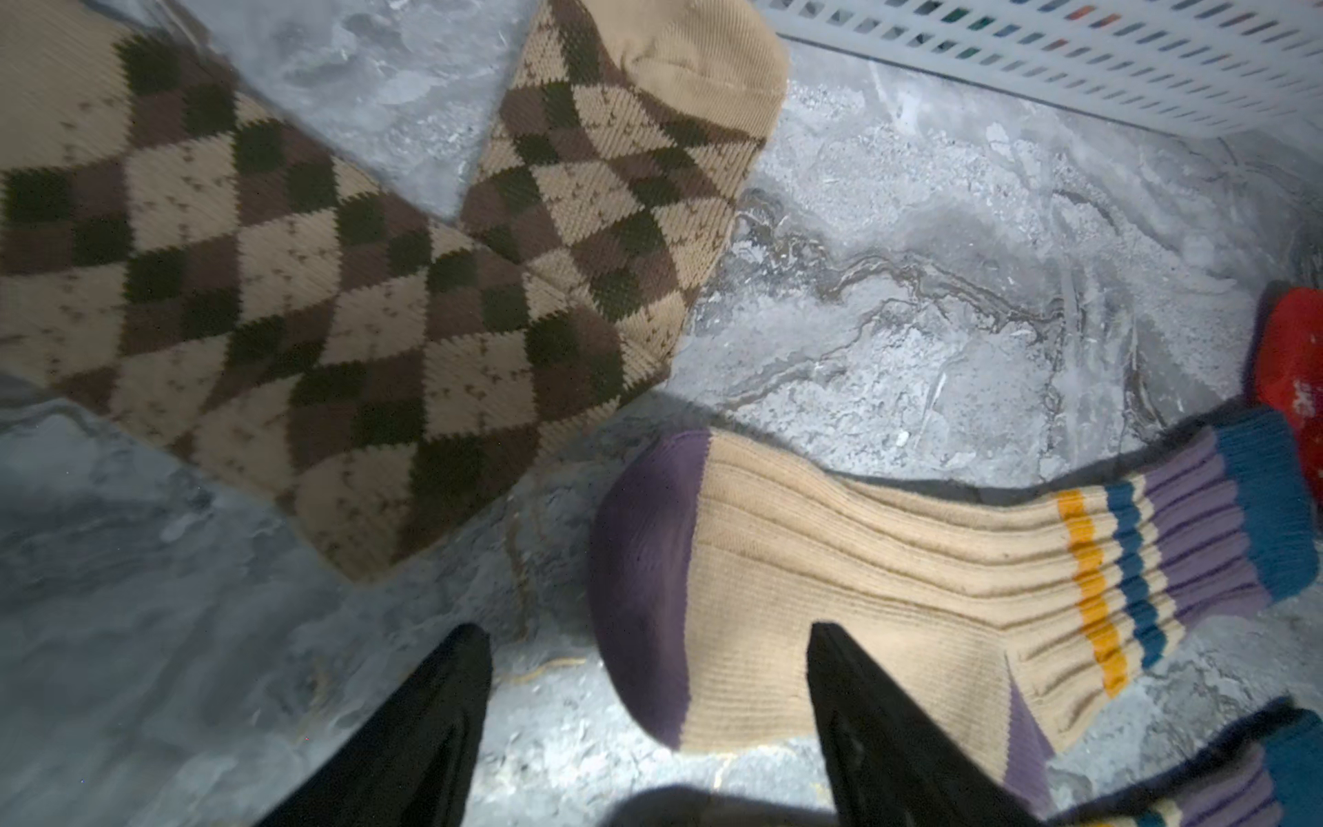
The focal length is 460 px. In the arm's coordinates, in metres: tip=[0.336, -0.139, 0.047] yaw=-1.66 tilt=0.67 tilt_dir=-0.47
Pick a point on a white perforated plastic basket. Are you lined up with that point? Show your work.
White perforated plastic basket: pixel (1187, 67)
Where the gripper would land if lowered straight down: (632, 626)
Offset right in the image ≈ 0.190 m
Offset up in the image ≈ 0.162 m
Image right, in the arm's axes = (cos(yaw), sin(yaw)) = (cos(-1.66), sin(-1.66)) = (-0.089, -0.996)
Image up, in the arm's axes = (-sin(yaw), cos(yaw)) = (0.996, -0.089)
Move = offset right × image right + offset up × image up = 0.190 × (-0.089, -0.996) + 0.162 × (0.996, -0.089) = (0.144, -0.204) m
Goal = tip + move = (0.336, -0.139) + (0.144, -0.204) = (0.480, -0.343) m
Distance to move = √(0.144² + (-0.204)²) = 0.250 m
Lined up (within 0.02 m)? 0.250 ≥ 0.02, so no
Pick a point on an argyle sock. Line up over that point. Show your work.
Argyle sock: pixel (236, 300)
Where the gripper would land if lowered straight down: (632, 626)
Offset right in the image ≈ -0.094 m
Offset up in the image ≈ 0.073 m
Image right, in the arm's axes = (cos(yaw), sin(yaw)) = (cos(-1.66), sin(-1.66)) = (-0.089, -0.996)
Image up, in the arm's axes = (-sin(yaw), cos(yaw)) = (0.996, -0.089)
Move = offset right × image right + offset up × image up = -0.094 × (-0.089, -0.996) + 0.073 × (0.996, -0.089) = (0.081, 0.087) m
Goal = tip + move = (0.336, -0.139) + (0.081, 0.087) = (0.417, -0.052) m
Distance to move = √(0.081² + 0.087²) = 0.119 m
Lined up already (within 0.02 m)? 0.119 ≥ 0.02, so no
